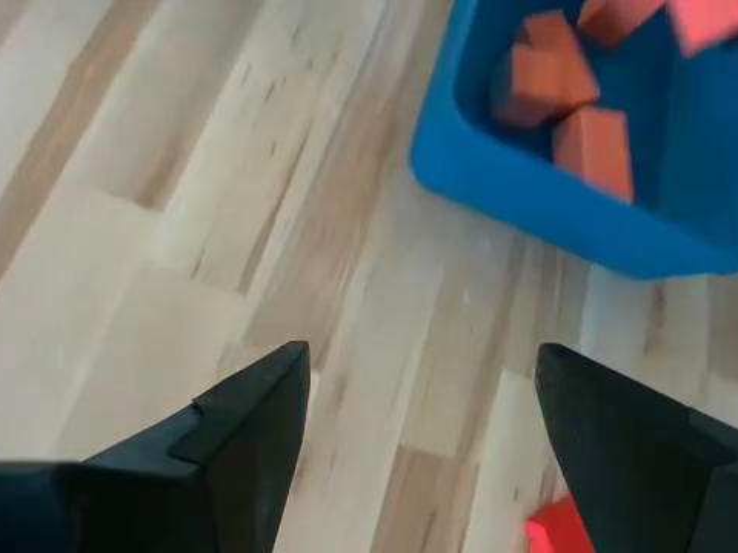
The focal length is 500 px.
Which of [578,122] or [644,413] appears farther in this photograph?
[578,122]

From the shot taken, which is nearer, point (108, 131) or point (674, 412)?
point (674, 412)

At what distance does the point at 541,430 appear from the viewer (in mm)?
251

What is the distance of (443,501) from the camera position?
0.229 metres

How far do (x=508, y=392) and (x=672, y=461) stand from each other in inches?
7.64

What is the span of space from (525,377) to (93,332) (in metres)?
0.202

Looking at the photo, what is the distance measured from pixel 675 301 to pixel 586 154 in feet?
0.373

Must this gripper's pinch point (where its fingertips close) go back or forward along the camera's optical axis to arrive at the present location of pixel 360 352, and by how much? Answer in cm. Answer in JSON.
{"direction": "forward", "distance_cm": 12.6}

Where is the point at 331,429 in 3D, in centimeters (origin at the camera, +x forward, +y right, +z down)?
(22.2, -1.7, 6.8)

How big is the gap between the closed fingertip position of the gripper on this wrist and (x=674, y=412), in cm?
4.9

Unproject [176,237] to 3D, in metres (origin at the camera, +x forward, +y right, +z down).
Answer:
(0.223, -0.085, -0.017)

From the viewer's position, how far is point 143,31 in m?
0.242

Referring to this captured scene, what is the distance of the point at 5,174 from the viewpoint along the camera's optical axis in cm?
21.0

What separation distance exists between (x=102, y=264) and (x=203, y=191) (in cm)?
5.3

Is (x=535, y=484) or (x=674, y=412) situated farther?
(x=535, y=484)

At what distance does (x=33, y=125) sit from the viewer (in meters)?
0.218

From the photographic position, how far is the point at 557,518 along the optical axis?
23.1 cm

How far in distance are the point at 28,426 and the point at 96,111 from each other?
0.136 meters

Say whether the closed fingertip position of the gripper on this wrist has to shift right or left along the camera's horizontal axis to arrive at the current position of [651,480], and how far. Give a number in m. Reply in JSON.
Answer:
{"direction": "right", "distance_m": 0.025}

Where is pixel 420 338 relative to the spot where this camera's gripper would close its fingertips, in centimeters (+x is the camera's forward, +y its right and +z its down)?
(13.6, 1.1, 1.1)

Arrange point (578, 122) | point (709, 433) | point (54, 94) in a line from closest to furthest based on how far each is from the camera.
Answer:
point (709, 433) < point (54, 94) < point (578, 122)

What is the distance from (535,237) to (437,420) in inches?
4.64

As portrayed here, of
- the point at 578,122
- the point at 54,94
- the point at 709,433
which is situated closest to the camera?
the point at 709,433

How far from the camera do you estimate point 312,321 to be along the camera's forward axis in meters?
0.232

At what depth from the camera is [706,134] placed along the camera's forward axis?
299 mm

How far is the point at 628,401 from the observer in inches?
2.96

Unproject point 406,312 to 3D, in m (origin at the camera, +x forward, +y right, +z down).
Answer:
(0.246, 0.019, 0.018)
